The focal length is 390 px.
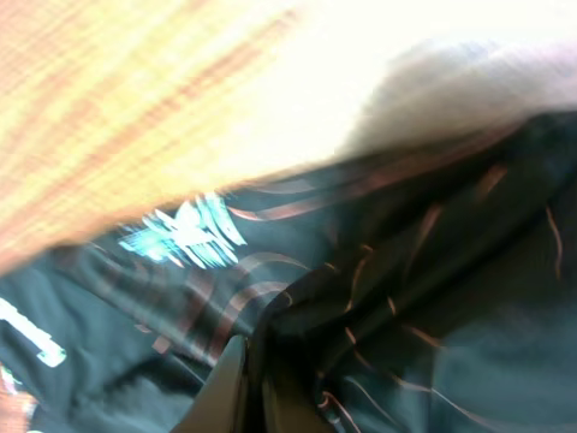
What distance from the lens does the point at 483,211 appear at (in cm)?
13.1

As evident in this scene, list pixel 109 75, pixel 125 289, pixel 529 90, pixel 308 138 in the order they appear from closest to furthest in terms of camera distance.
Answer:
pixel 529 90
pixel 308 138
pixel 109 75
pixel 125 289

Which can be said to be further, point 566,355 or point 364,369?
point 364,369

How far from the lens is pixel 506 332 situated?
134mm

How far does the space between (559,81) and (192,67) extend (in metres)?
0.122

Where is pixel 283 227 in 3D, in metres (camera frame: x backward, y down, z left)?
(-0.158, 0.005, 0.003)

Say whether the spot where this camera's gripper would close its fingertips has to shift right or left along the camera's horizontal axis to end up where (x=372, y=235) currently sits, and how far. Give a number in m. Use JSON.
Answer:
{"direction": "right", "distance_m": 0.039}

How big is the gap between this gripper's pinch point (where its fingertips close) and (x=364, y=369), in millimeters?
74

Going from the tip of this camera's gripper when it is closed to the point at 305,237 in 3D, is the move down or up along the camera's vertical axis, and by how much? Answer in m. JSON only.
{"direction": "up", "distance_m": 0.026}

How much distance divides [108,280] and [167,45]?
121mm

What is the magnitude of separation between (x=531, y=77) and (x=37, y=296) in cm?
25.8

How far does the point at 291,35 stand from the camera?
13.7cm

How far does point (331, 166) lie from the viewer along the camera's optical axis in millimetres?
145

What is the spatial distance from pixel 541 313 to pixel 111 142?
18.3cm

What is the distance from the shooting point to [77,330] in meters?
0.217

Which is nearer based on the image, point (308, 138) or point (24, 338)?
point (308, 138)

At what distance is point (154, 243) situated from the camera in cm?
18.4

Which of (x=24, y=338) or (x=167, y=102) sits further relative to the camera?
(x=24, y=338)

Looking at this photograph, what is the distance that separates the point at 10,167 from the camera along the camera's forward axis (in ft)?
0.686

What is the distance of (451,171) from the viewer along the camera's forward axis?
0.434 ft

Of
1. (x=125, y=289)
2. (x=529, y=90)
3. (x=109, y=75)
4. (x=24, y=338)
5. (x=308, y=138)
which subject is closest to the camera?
(x=529, y=90)

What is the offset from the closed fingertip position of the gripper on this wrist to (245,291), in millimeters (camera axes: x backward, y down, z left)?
(-78, -1, 10)

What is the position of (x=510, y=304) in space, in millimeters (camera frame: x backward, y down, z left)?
(-132, 29, -71)

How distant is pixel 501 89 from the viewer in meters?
0.121

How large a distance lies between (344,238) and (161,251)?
0.088m

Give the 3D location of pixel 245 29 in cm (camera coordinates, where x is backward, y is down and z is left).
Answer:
(-14.2, -6.9, 1.6)

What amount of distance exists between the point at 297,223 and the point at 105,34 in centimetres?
11.8
